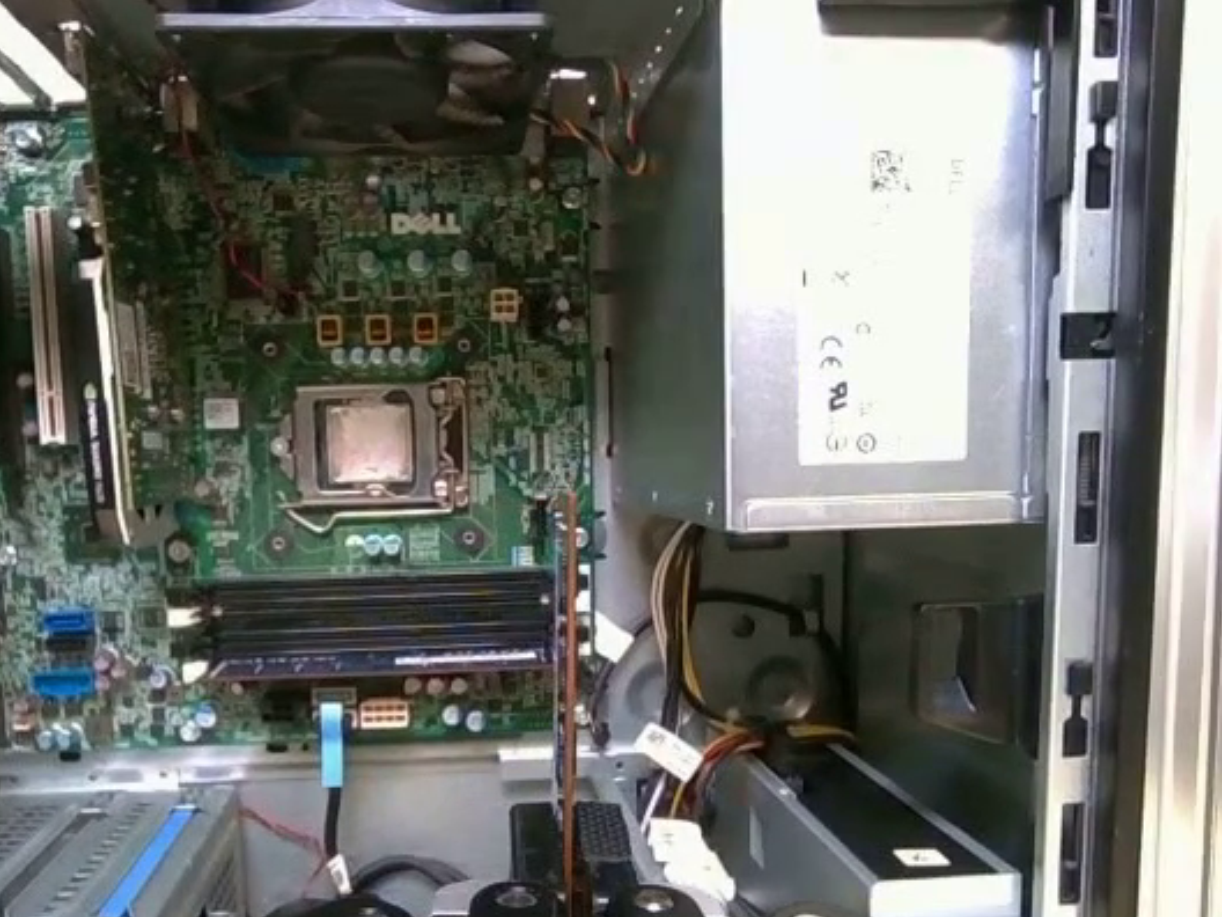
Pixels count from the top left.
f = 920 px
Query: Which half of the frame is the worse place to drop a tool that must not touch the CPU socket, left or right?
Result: left
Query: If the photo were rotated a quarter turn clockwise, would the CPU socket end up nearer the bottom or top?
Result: top
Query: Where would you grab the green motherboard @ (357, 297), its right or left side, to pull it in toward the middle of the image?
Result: right
